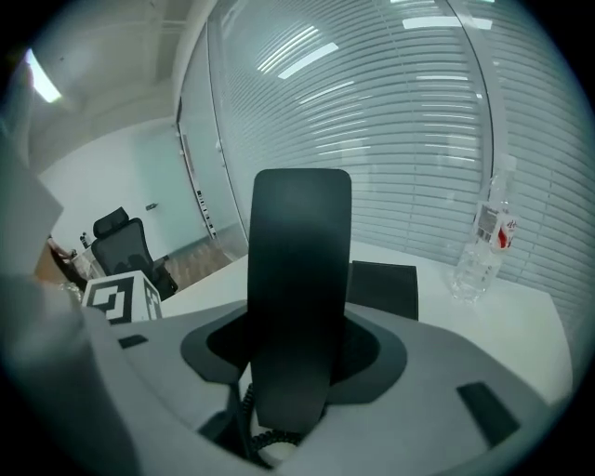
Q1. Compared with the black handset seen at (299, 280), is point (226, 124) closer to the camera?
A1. No.

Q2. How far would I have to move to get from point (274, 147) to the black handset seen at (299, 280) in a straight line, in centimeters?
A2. 54.1

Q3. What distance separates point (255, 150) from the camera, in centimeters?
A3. 54.9

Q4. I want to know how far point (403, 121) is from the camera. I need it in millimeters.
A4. 202

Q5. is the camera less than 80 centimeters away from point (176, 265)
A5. No.

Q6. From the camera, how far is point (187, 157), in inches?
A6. 74.0

